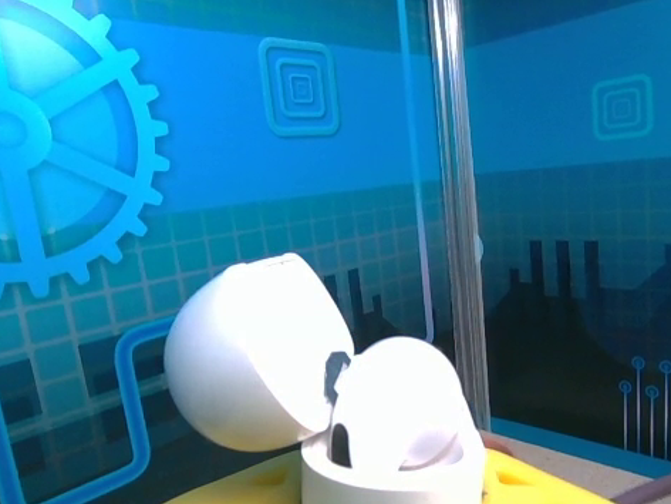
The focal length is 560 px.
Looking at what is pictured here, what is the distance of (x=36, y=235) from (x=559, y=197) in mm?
645

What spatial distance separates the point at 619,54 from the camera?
68.5cm

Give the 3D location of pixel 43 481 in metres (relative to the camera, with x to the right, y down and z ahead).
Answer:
(-0.267, 0.211, 0.516)

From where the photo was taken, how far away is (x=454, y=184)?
874mm

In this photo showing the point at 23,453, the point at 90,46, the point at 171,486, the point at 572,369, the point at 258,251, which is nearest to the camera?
the point at 23,453

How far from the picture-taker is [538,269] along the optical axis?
0.819 m

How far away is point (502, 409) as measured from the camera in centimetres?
91.0

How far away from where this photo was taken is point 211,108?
63.1 centimetres

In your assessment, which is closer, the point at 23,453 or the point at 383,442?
the point at 383,442

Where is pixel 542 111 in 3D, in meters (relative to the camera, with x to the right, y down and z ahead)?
(0.295, -0.199, 0.775)

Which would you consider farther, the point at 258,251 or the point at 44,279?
the point at 258,251

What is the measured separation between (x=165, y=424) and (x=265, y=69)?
42.0cm

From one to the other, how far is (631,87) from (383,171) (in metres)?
0.343

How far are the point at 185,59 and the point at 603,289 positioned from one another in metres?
0.608

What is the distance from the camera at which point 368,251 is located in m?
0.787

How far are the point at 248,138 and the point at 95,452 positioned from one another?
369mm

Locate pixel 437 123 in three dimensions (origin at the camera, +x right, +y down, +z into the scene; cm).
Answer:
(16.1, -20.2, 87.3)

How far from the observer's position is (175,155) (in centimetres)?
60.3

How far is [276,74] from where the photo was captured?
0.687 metres

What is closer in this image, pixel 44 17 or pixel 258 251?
pixel 44 17

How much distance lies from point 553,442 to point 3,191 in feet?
2.547

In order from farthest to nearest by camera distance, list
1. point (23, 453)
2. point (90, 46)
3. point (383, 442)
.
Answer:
point (90, 46)
point (23, 453)
point (383, 442)

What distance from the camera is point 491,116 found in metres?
0.836
